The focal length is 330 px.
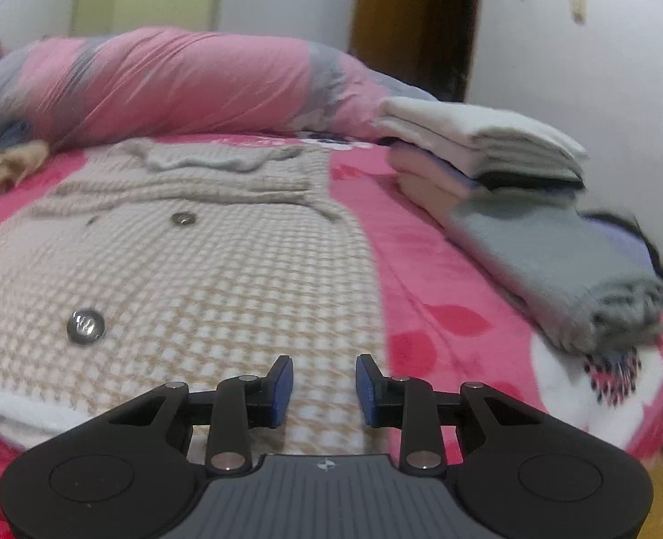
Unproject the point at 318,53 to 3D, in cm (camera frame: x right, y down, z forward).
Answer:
(-3.6, -63.4, 83.9)

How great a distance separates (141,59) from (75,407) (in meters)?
0.837

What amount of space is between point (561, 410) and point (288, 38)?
102.8cm

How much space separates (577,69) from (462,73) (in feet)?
3.480

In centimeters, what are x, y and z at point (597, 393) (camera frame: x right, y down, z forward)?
(22.3, 10.0, 20.0)

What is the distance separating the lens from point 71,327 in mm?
177

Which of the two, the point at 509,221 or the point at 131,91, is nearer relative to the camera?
the point at 509,221

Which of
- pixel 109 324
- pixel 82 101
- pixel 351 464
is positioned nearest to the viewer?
pixel 351 464

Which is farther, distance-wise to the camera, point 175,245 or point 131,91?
point 131,91

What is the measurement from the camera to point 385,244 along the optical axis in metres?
0.381

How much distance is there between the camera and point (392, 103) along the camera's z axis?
508 millimetres

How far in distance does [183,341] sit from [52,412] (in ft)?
0.315

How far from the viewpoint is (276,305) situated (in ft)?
0.767

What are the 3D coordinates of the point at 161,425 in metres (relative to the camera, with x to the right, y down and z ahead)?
(-0.040, 0.037, 0.066)

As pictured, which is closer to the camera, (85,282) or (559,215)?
(85,282)

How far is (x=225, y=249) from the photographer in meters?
0.295

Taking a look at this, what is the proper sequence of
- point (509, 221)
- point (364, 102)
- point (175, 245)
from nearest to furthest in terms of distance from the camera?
1. point (175, 245)
2. point (509, 221)
3. point (364, 102)

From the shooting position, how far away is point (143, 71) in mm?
621

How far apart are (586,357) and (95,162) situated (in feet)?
2.675

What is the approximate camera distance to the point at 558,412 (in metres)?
0.183

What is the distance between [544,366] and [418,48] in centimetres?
283.4

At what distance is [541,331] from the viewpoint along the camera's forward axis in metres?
0.256

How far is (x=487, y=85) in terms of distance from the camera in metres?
1.643
